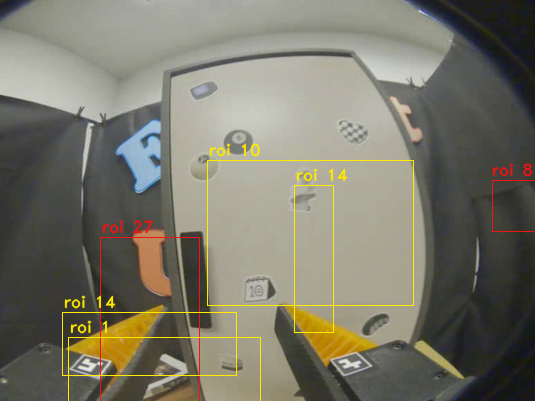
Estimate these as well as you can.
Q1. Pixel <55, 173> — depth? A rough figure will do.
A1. about 29 in

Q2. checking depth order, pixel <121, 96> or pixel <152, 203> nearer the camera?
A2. pixel <152, 203>

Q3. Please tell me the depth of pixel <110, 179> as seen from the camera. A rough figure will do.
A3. about 39 in

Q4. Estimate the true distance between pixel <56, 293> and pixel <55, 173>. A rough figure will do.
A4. about 28 in

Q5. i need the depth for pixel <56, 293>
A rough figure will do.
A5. about 22 in

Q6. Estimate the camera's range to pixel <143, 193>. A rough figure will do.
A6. about 39 in

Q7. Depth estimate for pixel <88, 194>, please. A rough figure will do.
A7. about 36 in

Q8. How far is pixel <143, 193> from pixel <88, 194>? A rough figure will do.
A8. about 14 in

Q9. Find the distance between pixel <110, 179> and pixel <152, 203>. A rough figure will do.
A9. about 13 in

